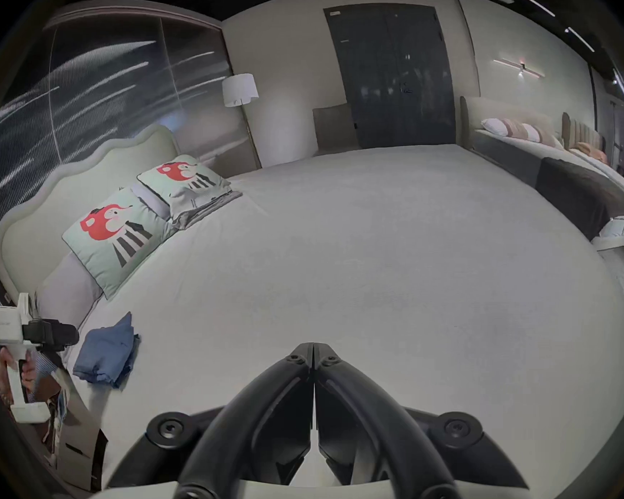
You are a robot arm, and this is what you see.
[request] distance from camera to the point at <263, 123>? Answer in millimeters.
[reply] Somewhere near 2380 mm.
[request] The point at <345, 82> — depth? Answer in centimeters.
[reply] I'd estimate 196.2 cm.
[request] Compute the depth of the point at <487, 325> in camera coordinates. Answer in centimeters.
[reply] About 19.0 cm.
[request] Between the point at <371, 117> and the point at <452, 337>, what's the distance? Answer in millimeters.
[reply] Roughly 2737 mm.
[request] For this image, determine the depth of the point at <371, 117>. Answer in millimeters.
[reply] Looks like 2186 mm.
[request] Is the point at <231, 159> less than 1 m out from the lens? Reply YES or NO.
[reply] NO
